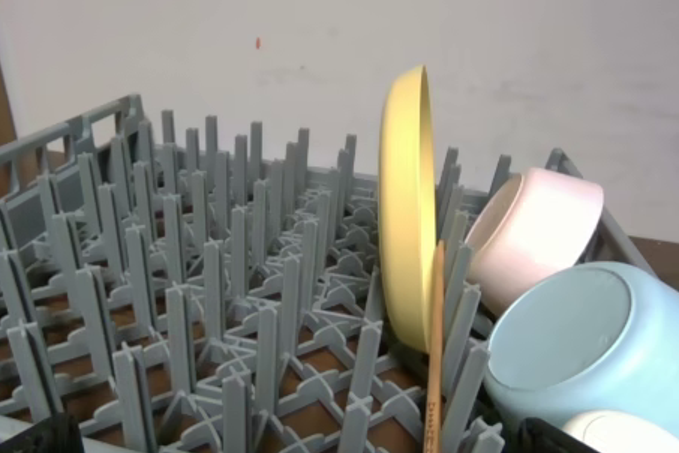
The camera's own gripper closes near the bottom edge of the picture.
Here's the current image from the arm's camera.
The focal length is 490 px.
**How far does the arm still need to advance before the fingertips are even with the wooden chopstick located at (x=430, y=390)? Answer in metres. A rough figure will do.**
Roughly 0.14 m ahead of the tips.

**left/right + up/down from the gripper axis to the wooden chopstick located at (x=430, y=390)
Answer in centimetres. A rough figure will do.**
Go 7 cm to the right and 11 cm down.

